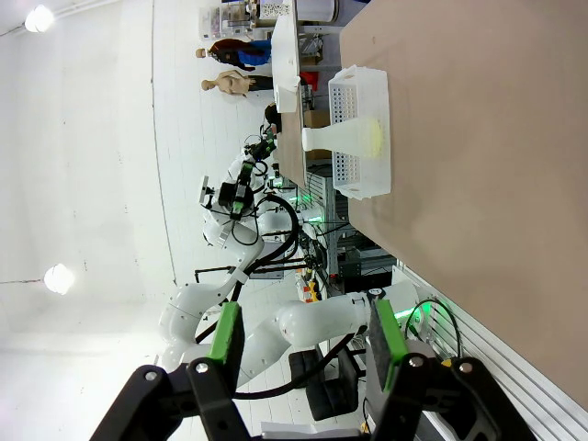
Tell me how far into the scene the surface at column 251, row 62 sits, measured from the camera. Reply in plain English.
Approximately 4.26 metres.

How far off is the basket from whoever took this picture? Reply in plain English. Write "NOT_FOUND" for anything that's not in the picture.
The camera is 0.68 metres from the basket.

If I drew a straight line from the surface at column 394, row 42 to the surface at column 313, row 15, how long would it be? Reply in plain English.
About 3.68 metres.

